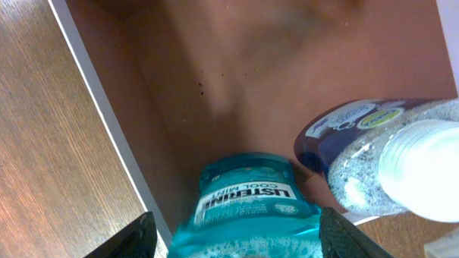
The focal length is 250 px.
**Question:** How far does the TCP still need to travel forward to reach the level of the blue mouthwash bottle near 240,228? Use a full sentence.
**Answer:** The forward offset of the blue mouthwash bottle near 240,228 from the gripper's fingertips along the gripper's axis is 10 millimetres.

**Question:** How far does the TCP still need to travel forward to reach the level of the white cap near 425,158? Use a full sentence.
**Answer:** The forward offset of the white cap near 425,158 from the gripper's fingertips along the gripper's axis is 15 millimetres.

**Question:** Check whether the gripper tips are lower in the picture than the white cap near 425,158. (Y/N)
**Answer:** Y.

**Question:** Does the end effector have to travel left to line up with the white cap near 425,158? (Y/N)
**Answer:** N.

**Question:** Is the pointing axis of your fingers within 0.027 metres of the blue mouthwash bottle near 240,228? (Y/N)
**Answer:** Y.

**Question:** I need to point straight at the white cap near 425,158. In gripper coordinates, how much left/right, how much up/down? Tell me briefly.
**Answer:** It's 80 millimetres to the right and 22 millimetres up.

